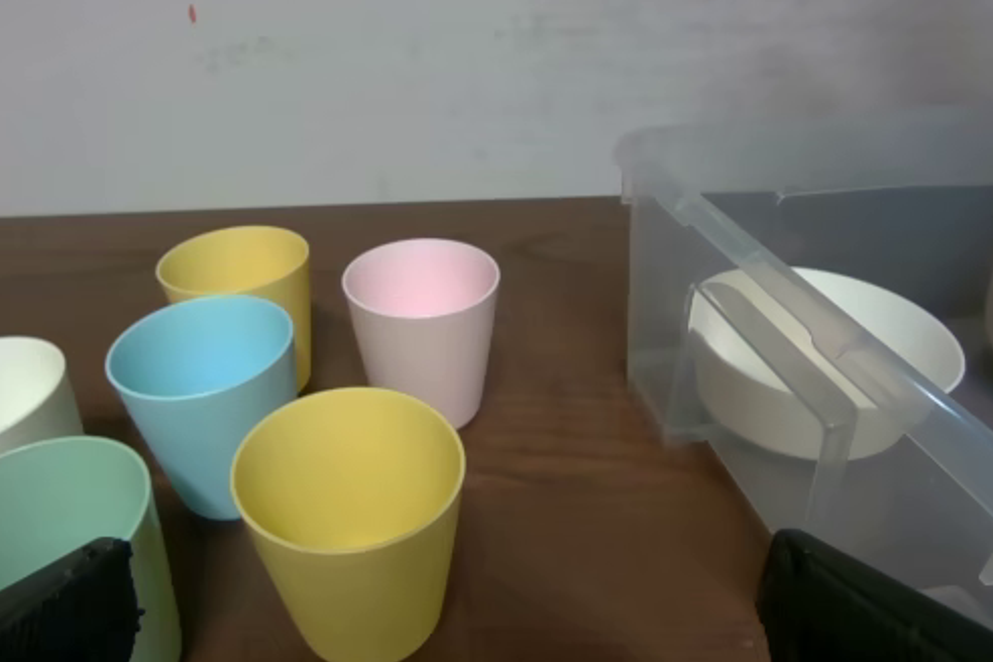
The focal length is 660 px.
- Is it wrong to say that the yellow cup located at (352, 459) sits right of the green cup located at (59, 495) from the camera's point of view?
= no
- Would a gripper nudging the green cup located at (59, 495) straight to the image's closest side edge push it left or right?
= left
